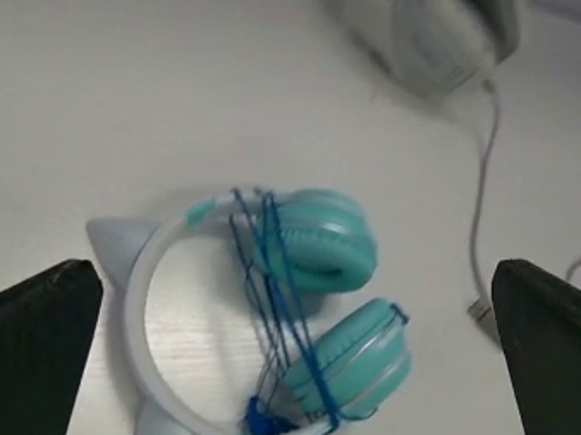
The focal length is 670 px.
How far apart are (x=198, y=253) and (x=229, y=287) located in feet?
0.106

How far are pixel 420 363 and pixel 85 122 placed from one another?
308 mm

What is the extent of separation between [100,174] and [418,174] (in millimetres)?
286

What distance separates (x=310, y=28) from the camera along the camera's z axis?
626 millimetres

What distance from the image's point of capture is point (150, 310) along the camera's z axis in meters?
0.444

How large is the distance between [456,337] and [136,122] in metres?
0.306

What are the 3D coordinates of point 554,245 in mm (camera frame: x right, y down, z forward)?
(262, 27, 656)

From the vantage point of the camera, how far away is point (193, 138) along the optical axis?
51.5 cm

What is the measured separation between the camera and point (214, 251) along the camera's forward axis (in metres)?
0.482

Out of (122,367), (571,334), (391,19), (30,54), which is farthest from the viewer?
(391,19)

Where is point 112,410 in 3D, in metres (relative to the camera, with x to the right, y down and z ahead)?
(-0.106, 0.115, 0.408)

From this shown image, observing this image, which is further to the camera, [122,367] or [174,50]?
[174,50]

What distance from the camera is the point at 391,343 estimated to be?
431 millimetres

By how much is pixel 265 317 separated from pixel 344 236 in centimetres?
8.3

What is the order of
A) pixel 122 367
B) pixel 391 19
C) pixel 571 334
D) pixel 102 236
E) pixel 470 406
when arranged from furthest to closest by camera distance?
1. pixel 391 19
2. pixel 470 406
3. pixel 102 236
4. pixel 122 367
5. pixel 571 334

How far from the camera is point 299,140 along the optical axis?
22.16 inches

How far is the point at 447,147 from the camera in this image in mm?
643

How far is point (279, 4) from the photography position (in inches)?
24.38

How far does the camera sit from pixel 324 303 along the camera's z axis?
50.6 centimetres

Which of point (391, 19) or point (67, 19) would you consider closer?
point (67, 19)

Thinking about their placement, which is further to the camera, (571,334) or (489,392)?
(489,392)

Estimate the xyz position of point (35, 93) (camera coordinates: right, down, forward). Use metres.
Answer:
(-0.176, -0.086, 0.469)

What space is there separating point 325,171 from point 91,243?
0.672 ft
